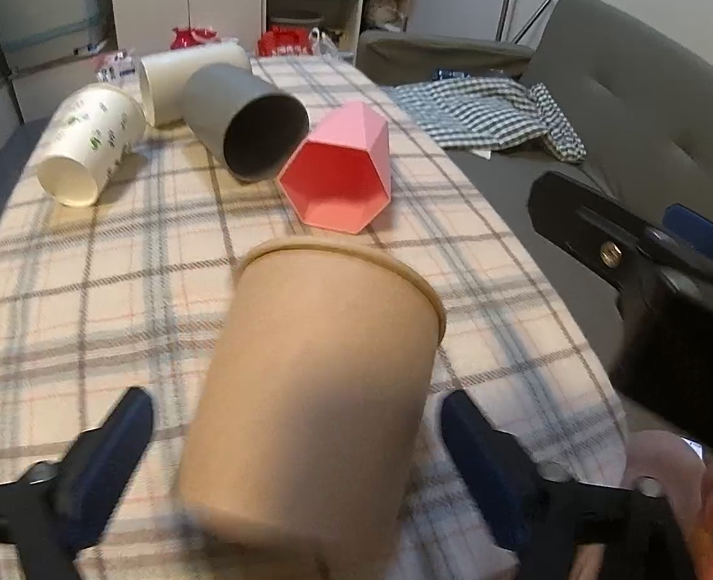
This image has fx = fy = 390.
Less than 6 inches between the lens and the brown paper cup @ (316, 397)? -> Yep.
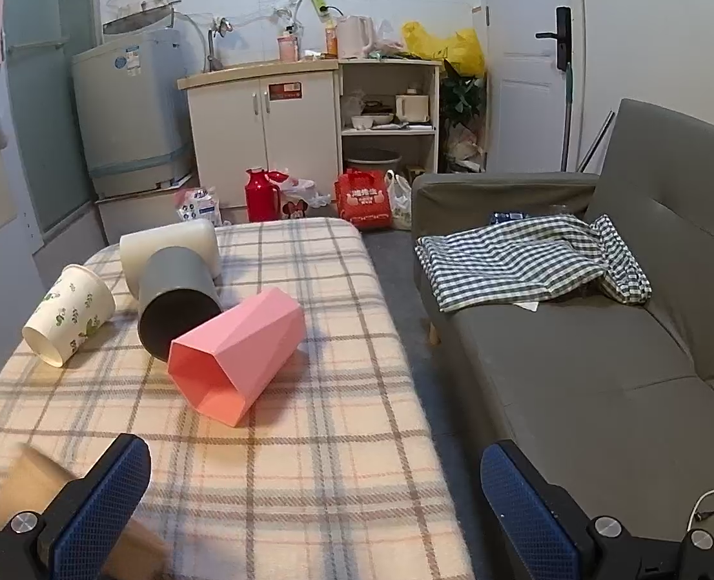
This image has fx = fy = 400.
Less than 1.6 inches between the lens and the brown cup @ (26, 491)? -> Nope.
